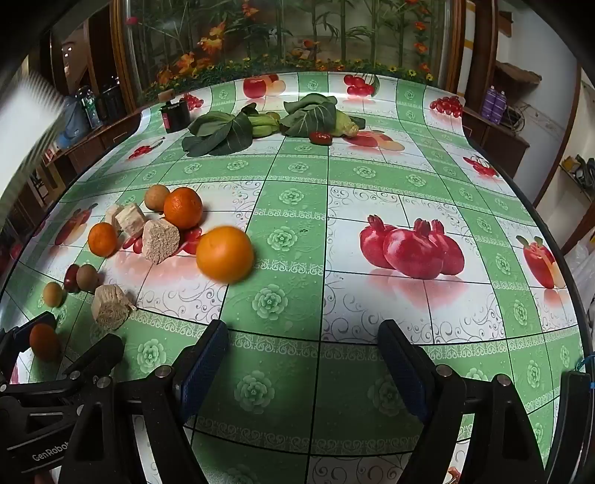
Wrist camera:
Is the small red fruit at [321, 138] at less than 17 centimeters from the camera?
no

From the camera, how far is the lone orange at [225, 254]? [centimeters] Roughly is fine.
approx. 12 centimeters

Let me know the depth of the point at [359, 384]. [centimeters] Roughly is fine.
approx. 10 centimeters

